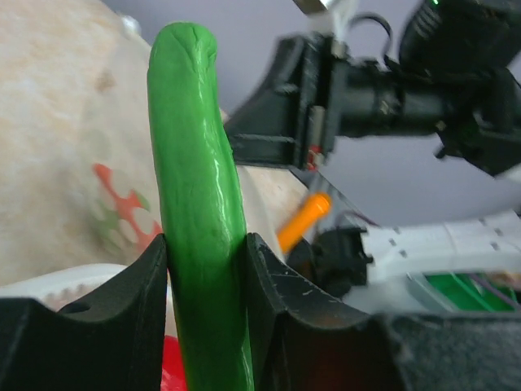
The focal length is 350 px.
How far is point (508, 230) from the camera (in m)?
0.428
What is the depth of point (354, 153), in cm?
75.0
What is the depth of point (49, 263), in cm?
41.1
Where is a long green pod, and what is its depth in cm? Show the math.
Position in the image: (203, 217)
Endpoints: (161, 213), (242, 202)
Apparent size = √((242 − 161)² + (213 − 202)²) = 82 px
Real size ≈ 3.2 cm
Depth = focal length × real size / apparent size = 350 × 3.2 / 82 = 13.7 cm
